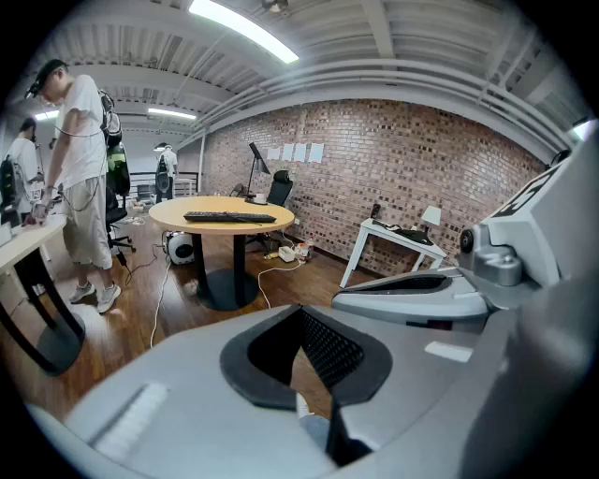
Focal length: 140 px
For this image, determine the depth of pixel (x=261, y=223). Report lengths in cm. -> Approximately 71.2 cm.
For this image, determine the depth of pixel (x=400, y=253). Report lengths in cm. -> Approximately 161.8 cm.
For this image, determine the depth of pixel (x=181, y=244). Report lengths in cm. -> Approximately 117.4 cm.
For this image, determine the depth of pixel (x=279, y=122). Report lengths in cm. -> Approximately 223.1 cm.
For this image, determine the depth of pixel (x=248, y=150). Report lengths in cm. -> Approximately 280.7 cm.
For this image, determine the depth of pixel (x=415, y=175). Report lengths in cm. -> Approximately 134.5 cm.
